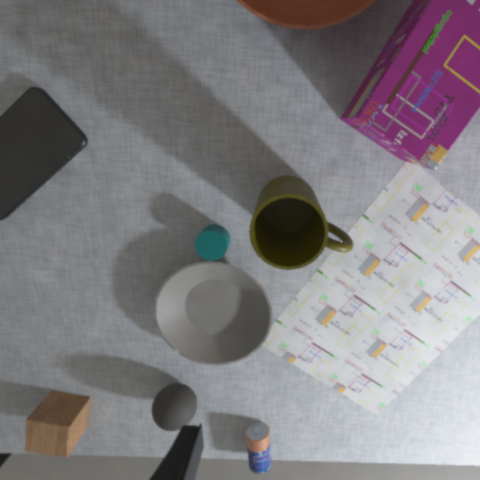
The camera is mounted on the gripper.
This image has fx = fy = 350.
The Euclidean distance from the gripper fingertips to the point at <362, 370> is 394 millimetres.
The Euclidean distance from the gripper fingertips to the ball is 389 millimetres.
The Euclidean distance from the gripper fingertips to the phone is 430 millimetres.
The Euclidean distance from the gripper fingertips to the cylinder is 305 millimetres.
